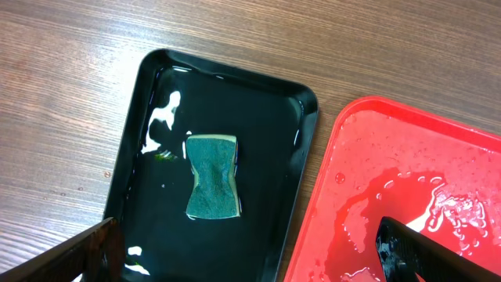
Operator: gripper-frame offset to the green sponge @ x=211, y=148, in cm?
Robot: 4.1 left / 5.1 down / 16.4 forward
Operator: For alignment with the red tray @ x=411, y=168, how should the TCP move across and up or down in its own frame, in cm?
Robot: 19.5 right / 9.1 down
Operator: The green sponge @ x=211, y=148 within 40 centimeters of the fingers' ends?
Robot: yes
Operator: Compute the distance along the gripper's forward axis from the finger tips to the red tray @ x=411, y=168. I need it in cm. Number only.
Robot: 19.1
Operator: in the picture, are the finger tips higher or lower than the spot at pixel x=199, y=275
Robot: higher
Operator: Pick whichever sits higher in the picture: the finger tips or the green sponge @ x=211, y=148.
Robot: the green sponge @ x=211, y=148
